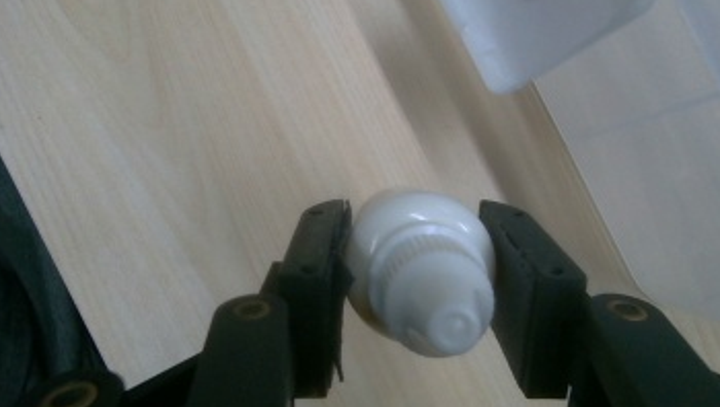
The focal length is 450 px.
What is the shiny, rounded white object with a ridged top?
It is a small plastic bottle with a cap.
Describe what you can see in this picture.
A black gripper holds a small white bottle with a ridged cap over a light wood-grain surface, with part of a translucent plastic item at the top and dark fabric at the left edge.
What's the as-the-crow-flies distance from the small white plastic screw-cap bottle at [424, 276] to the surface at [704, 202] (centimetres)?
18.8
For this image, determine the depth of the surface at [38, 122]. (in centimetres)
18.5
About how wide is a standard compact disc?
A standard compact disc is 12 cm across.
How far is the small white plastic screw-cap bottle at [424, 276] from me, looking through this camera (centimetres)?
7.1
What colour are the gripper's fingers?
Black
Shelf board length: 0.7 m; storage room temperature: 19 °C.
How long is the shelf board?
The shelf board is 0.7 m long.
